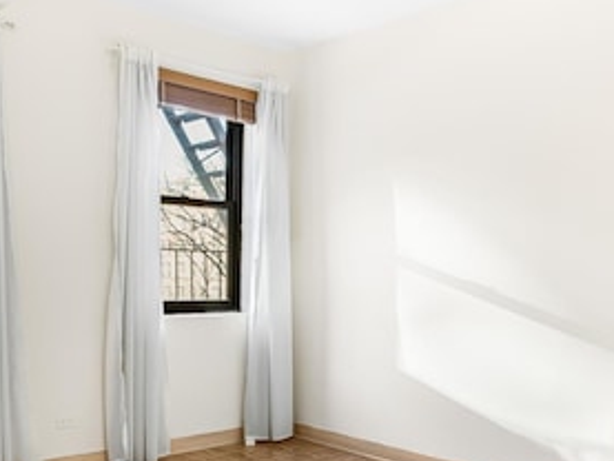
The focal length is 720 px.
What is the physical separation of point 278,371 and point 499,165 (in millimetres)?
2193

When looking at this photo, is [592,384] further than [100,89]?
No

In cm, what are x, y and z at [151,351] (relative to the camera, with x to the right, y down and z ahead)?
(-97, 77, 457)

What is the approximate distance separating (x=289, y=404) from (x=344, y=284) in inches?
39.4

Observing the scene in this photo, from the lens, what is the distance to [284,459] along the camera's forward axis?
4710mm

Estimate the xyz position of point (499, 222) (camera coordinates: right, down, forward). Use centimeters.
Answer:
(112, -4, 412)

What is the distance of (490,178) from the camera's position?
4.21m

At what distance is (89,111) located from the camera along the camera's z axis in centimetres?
456

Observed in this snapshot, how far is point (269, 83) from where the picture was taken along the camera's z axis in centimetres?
532

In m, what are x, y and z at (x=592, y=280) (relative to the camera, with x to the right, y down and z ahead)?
(1.49, 0.26, 3.66)

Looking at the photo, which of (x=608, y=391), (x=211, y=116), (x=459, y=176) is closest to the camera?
(x=608, y=391)

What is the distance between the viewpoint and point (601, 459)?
3531 mm

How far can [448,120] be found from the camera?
14.7 ft

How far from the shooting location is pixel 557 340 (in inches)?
148

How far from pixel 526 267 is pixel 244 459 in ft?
7.35

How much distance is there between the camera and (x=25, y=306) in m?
4.24

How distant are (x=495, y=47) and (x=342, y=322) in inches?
82.8

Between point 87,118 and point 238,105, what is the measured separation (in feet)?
3.56

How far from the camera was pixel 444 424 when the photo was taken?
436cm

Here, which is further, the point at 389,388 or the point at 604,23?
the point at 389,388

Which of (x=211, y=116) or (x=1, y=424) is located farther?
(x=211, y=116)

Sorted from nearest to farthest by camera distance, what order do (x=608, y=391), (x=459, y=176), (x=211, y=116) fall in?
(x=608, y=391) < (x=459, y=176) < (x=211, y=116)

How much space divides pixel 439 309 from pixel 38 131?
8.56 ft
